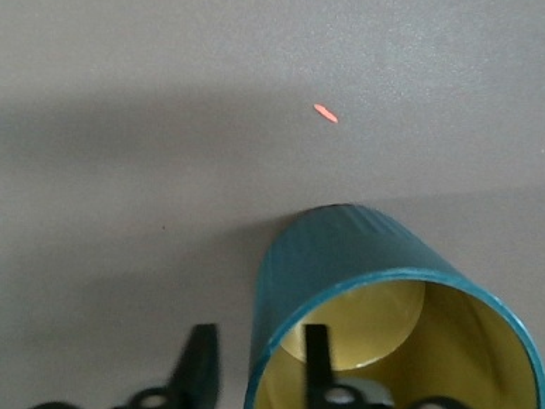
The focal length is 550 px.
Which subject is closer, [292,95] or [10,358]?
[292,95]

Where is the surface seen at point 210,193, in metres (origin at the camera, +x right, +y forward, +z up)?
(-0.026, 0.230, 0.005)

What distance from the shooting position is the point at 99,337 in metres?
0.242

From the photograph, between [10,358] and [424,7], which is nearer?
[424,7]

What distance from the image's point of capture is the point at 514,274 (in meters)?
0.240

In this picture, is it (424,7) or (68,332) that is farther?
(68,332)

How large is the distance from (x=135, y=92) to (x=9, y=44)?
53mm

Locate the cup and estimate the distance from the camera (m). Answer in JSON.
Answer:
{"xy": [385, 358], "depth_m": 0.243}

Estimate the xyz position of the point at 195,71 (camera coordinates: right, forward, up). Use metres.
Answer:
(-0.032, 0.220, 0.054)

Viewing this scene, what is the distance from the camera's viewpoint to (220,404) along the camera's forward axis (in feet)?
0.818

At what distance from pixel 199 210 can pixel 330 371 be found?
11.3 centimetres

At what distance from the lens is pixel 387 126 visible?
0.741ft

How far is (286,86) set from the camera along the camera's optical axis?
0.728 feet

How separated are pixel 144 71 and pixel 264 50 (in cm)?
4.9

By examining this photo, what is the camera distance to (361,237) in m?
0.180

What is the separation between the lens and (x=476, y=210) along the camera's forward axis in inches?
9.21

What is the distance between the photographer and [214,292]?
0.785ft

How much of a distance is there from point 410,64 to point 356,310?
0.354ft
